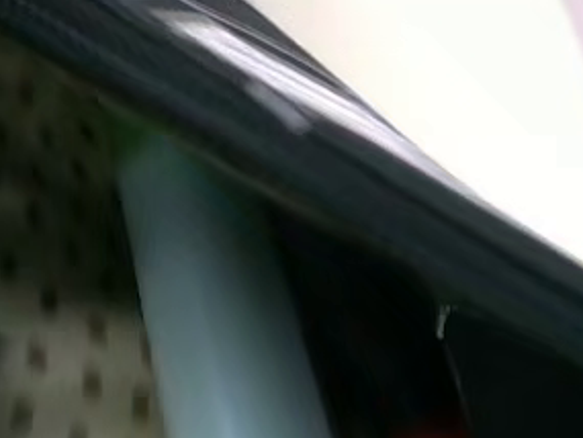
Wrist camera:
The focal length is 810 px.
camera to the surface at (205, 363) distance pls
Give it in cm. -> About 9.7 centimeters.
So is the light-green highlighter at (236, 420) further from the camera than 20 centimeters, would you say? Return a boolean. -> False
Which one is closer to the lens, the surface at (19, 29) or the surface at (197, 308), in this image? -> The surface at (19, 29).
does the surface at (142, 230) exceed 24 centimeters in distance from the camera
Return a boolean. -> False
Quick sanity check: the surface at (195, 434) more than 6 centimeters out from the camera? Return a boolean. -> True
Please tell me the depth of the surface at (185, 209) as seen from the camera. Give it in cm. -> About 10.6 centimeters.
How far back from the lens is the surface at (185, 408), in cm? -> About 9.6 centimeters.
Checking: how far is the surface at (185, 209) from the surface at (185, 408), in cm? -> About 2.6 centimeters.
